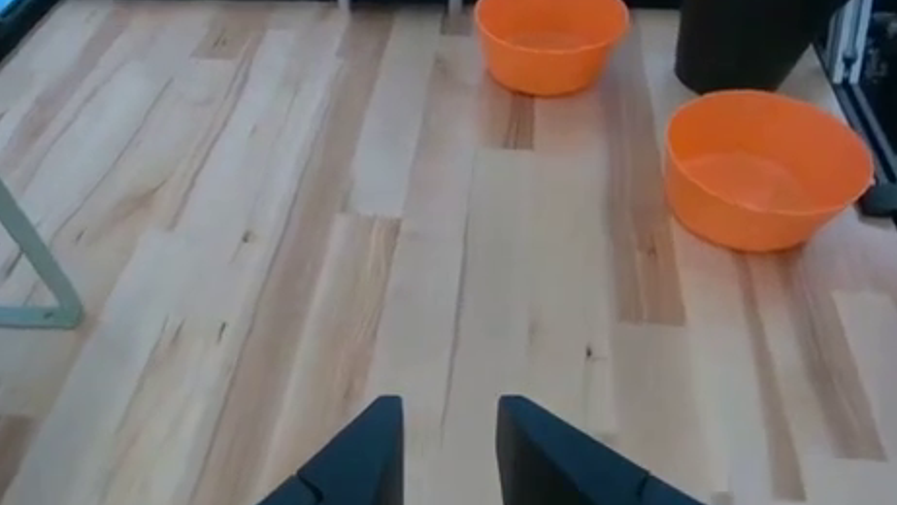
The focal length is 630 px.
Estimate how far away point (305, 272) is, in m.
0.406
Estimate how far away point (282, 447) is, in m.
0.333
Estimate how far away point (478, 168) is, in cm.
45.9
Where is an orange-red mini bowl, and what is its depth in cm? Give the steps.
Location: (554, 20)
Endpoints: (480, 36), (620, 36)
Size in the image = 620 − 480 = 140 px
Actual size ≈ 11.3 cm
Depth = focal length × actual size / size in the image = 630 × 11.3 / 140 = 50.9 cm
